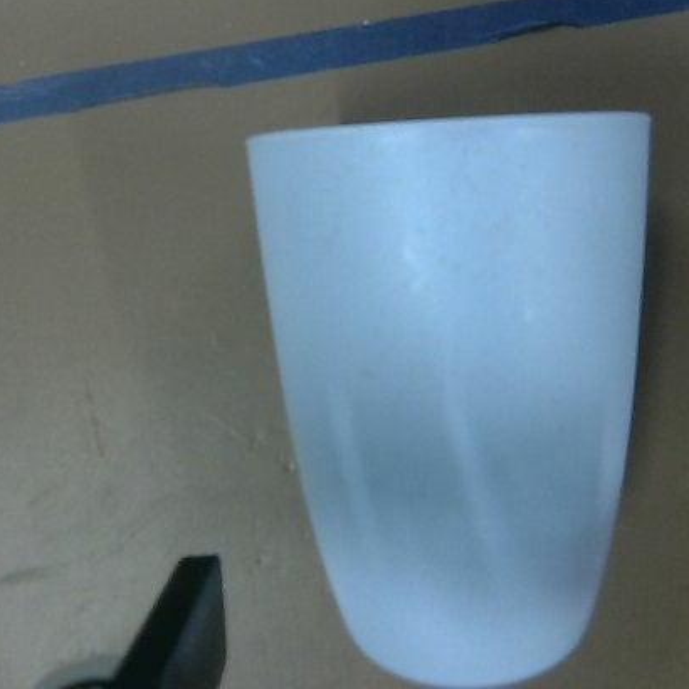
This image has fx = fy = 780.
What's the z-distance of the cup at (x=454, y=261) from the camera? Approximately 5.0 inches
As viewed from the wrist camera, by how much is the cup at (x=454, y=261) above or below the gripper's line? 2.6 inches up
